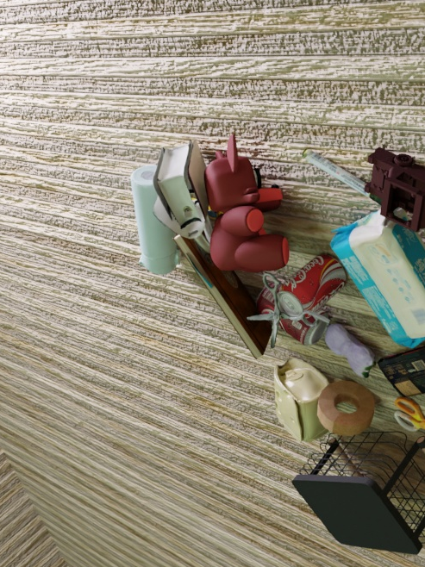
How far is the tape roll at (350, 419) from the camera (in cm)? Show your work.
Endpoints: (317, 407), (375, 407)
Actual span ~ 9.6 cm
Apparent span = 375 - 317 = 58 px
Focal length ~ 790 px
Depth = focal length * actual span / apparent span = 790 * 9.6 / 58 = 130.8 cm
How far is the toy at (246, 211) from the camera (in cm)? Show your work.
Endpoints: (234, 135), (244, 272)
Actual span ~ 20.4 cm
Apparent span = sqrt((244 - 234)**2 + (272 - 135)**2) = 137 px
Depth = focal length * actual span / apparent span = 790 * 20.4 / 137 = 117.6 cm
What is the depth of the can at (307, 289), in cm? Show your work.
Endpoints: (281, 310), (342, 264)
Actual span ~ 11.4 cm
Apparent span = sqrt((342 - 281)**2 + (310 - 264)**2) = 76 px
Depth = focal length * actual span / apparent span = 790 * 11.4 / 76 = 118.5 cm
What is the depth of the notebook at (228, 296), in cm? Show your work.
Endpoints: (178, 235), (262, 355)
Actual span ~ 24.1 cm
Apparent span = sqrt((262 - 178)**2 + (355 - 235)**2) = 146 px
Depth = focal length * actual span / apparent span = 790 * 24.1 / 146 = 130.4 cm
